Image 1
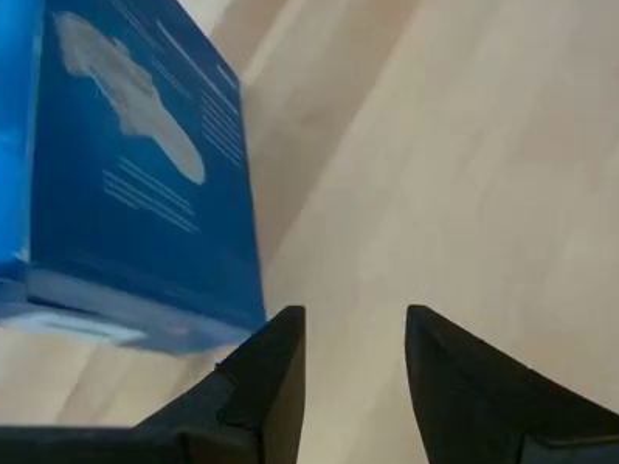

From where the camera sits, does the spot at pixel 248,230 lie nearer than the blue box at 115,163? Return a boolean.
false
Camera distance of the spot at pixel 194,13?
Close to 39.9 cm.
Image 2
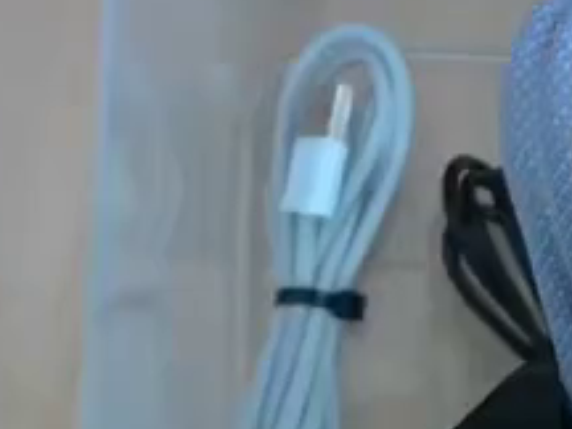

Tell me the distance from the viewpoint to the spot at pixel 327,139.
Maybe 19.2 cm.
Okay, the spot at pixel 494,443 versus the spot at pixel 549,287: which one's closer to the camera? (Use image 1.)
The spot at pixel 494,443 is closer.
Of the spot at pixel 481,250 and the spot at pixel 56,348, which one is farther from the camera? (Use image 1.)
The more distant is the spot at pixel 56,348.
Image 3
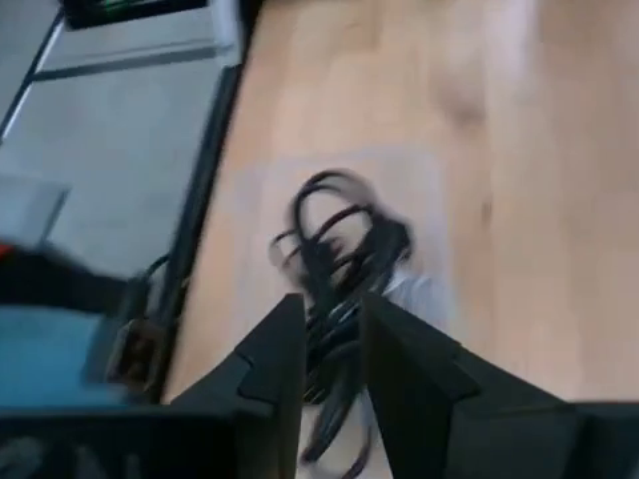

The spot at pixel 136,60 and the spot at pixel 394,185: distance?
About 207.3 cm.
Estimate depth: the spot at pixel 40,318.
Around 63.7 cm.
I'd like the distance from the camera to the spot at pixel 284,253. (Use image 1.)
Approximately 30.5 cm.
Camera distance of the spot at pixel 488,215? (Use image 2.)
I'd say 19.7 cm.
